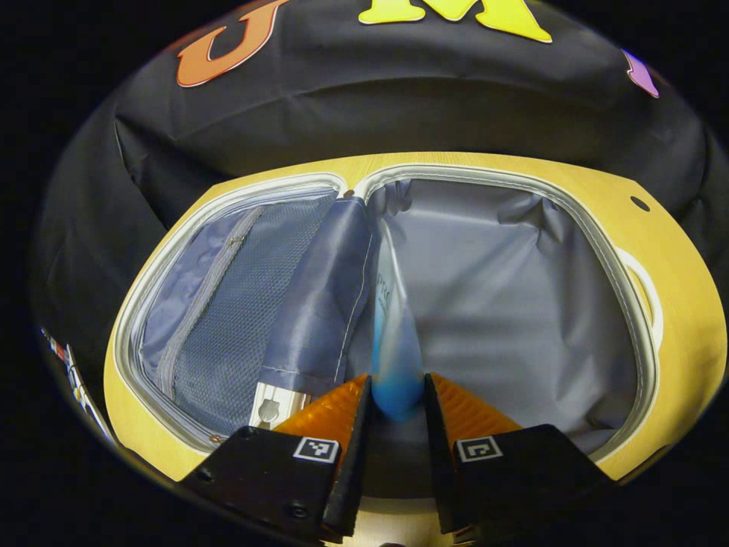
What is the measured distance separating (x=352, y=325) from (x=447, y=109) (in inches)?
16.56

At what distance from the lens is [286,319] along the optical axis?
122mm

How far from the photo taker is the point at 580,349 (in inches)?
4.78

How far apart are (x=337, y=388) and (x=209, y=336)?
110 mm

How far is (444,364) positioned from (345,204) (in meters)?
0.154

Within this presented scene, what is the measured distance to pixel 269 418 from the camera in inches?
3.37

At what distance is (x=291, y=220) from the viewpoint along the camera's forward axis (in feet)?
0.735

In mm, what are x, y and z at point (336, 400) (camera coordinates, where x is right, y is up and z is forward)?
(-16, -70, 104)

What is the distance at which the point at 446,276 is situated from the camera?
199 millimetres

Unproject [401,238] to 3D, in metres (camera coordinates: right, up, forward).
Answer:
(0.035, 0.039, 0.232)

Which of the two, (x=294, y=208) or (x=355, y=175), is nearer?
(x=294, y=208)

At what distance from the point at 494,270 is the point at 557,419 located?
0.511ft

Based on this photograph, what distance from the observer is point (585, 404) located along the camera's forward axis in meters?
0.095

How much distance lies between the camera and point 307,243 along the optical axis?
194 millimetres

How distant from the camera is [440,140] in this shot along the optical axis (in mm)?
374

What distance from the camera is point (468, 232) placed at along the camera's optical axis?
9.01 inches

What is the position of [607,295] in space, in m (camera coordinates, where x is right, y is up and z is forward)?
(0.178, -0.018, 0.112)

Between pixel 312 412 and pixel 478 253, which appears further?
pixel 478 253

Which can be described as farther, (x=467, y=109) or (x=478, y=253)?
(x=467, y=109)

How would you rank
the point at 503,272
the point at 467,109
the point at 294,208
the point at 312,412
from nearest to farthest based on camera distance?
the point at 312,412 → the point at 503,272 → the point at 294,208 → the point at 467,109

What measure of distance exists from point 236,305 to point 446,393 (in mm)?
158

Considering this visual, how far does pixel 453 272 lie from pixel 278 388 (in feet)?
0.556

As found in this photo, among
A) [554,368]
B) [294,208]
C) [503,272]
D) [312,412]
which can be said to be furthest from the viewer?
[294,208]
